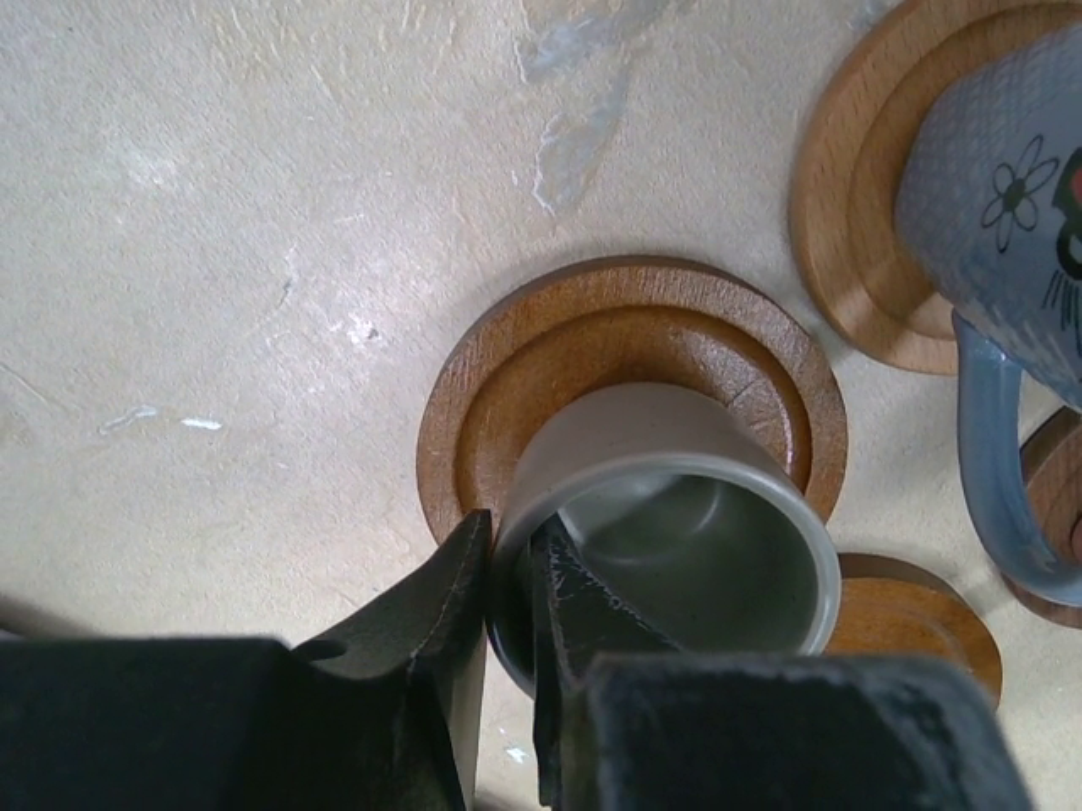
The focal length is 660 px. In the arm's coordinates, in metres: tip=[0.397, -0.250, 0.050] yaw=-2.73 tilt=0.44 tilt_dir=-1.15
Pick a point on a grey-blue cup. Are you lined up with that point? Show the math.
Grey-blue cup: at (989, 195)
Where the gripper would land: (513, 521)
Error right in the image ≈ 0.075 m
Error up in the image ≈ 0.073 m
Image right, in the arm's axes = (cos(yaw), sin(yaw)) = (cos(-2.73), sin(-2.73)) = (-0.916, -0.400)
Image up, in the arm's axes = (-sin(yaw), cos(yaw)) = (0.400, -0.916)
Move = error right × image right + error up × image up = 0.075 × (-0.916, -0.400) + 0.073 × (0.400, -0.916) = (-0.039, -0.097) m
New position = tip + move = (0.397, -0.250) + (-0.039, -0.097) = (0.358, -0.347) m
Distance to move = √((-0.039)² + (-0.097)²) = 0.105 m
Lined up (within 0.02 m)? 0.105 ≥ 0.02, so no
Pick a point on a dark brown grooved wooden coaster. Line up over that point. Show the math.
Dark brown grooved wooden coaster: at (900, 609)
Where the gripper would land: (513, 521)
Error right in the image ≈ 0.112 m
Error up in the image ≈ -0.044 m
Image right, in the arm's axes = (cos(yaw), sin(yaw)) = (cos(-2.73), sin(-2.73)) = (-0.916, -0.400)
Image up, in the arm's axes = (-sin(yaw), cos(yaw)) = (0.400, -0.916)
Move = error right × image right + error up × image up = 0.112 × (-0.916, -0.400) + (-0.044) × (0.400, -0.916) = (-0.120, -0.004) m
New position = tip + move = (0.397, -0.250) + (-0.120, -0.004) = (0.277, -0.254) m
Distance to move = √((-0.120)² + (-0.004)²) = 0.120 m
Already lined up (within 0.02 m)? 0.120 ≥ 0.02, so no
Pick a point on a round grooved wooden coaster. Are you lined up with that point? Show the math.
Round grooved wooden coaster: at (876, 296)
Where the gripper would land: (513, 521)
Error right in the image ≈ 0.085 m
Error up in the image ≈ 0.047 m
Image right, in the arm's axes = (cos(yaw), sin(yaw)) = (cos(-2.73), sin(-2.73)) = (-0.916, -0.400)
Image up, in the arm's axes = (-sin(yaw), cos(yaw)) = (0.400, -0.916)
Move = error right × image right + error up × image up = 0.085 × (-0.916, -0.400) + 0.047 × (0.400, -0.916) = (-0.059, -0.077) m
New position = tip + move = (0.397, -0.250) + (-0.059, -0.077) = (0.338, -0.327) m
Distance to move = √((-0.059)² + (-0.077)²) = 0.097 m
Lined up (within 0.02 m)? 0.097 ≥ 0.02, so no
